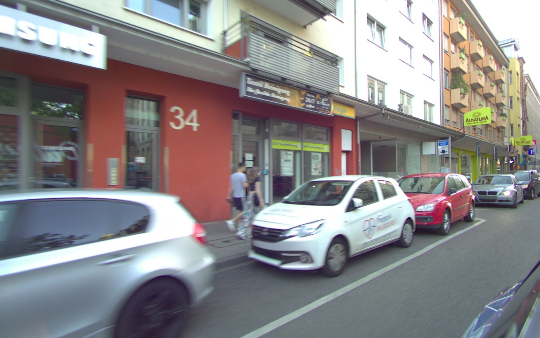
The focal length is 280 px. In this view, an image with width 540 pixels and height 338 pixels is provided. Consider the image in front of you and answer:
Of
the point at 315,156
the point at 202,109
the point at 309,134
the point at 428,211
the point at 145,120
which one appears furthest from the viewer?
the point at 309,134

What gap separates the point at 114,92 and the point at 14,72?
1699mm

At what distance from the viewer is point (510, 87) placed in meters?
40.1

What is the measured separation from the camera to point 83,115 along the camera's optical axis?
248 inches

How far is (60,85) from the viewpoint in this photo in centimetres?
609

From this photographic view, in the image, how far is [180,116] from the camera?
290 inches

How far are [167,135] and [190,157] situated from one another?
32.2 inches

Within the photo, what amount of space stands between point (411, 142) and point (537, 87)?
67.3 m

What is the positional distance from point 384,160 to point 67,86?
75.2 ft

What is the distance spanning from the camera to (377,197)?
207 inches

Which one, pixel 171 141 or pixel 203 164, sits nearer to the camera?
pixel 171 141

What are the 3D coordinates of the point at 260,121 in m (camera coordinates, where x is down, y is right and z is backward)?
(-1.60, -0.33, -9.87)

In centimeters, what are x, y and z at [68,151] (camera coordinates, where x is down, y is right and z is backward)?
(-38, -442, -615)

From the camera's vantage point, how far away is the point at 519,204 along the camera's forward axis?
1229cm

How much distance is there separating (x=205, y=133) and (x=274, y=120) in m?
2.81

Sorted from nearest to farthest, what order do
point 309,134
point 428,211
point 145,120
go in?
point 428,211 < point 145,120 < point 309,134

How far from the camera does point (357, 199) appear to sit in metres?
4.60

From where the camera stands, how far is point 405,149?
2289cm

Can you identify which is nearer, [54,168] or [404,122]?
[54,168]

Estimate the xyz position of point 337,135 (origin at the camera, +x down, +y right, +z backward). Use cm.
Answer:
(-138, 289, -1207)

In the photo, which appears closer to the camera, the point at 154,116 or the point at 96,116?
the point at 96,116

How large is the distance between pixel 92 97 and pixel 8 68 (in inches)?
53.6

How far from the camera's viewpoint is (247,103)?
8.83m
